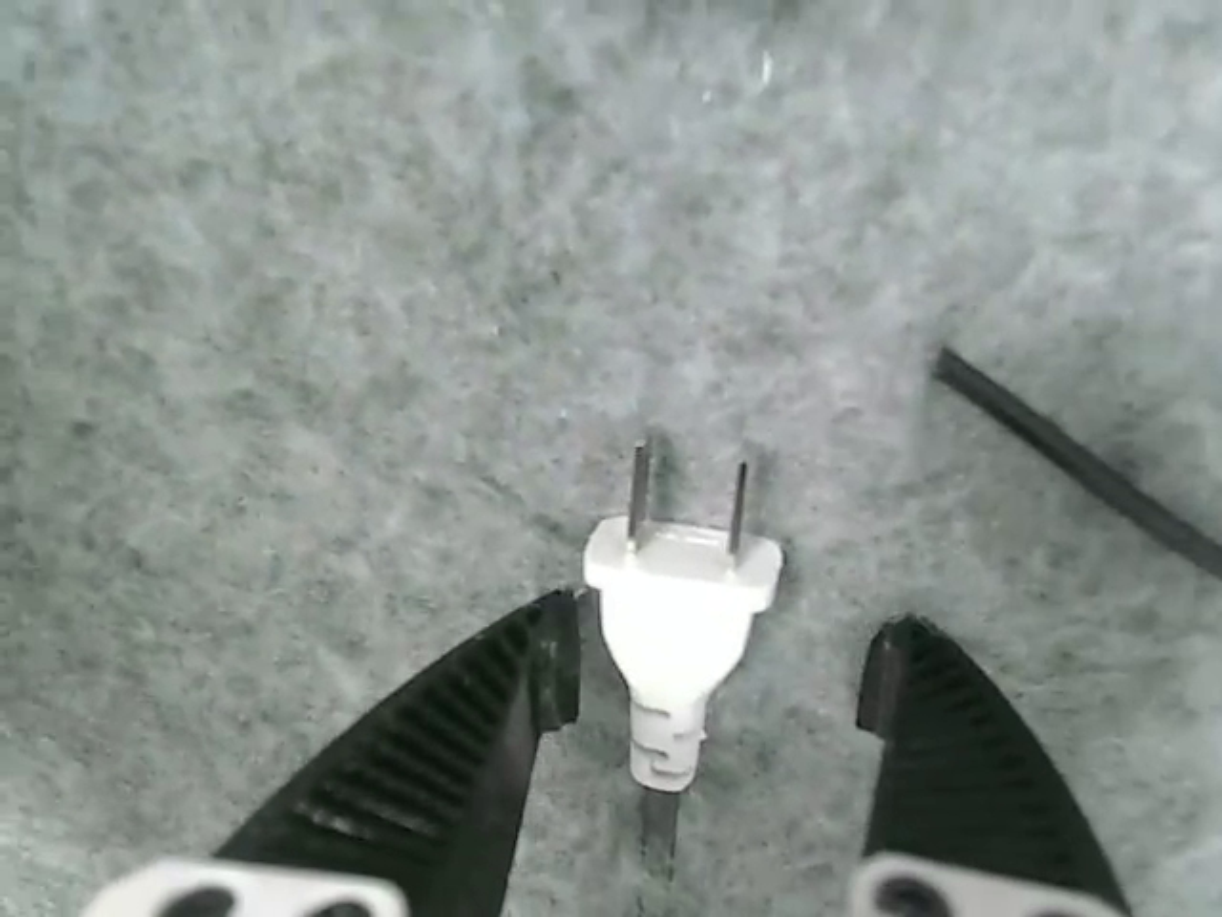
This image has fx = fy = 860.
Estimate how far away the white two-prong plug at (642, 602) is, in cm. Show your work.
Real size ≈ 2.5 cm
Edges: (582, 575), (744, 648)
Size in the image = √((744 − 582)² + (648 − 575)²) = 178 px
Depth = focal length × real size / size in the image = 860 × 2.5 / 178 = 12.1 cm
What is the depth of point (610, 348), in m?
0.115
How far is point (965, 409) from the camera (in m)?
0.109
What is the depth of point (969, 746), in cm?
9.4
